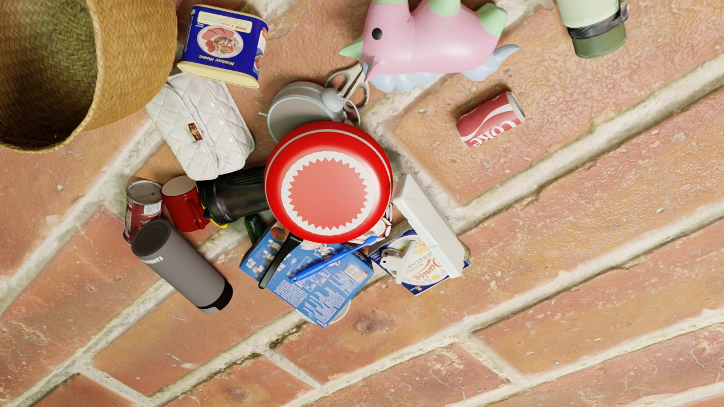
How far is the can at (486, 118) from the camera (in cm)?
80.3
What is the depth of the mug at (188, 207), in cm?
96.3
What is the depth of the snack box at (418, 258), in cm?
100.1
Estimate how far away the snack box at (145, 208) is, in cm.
100.9
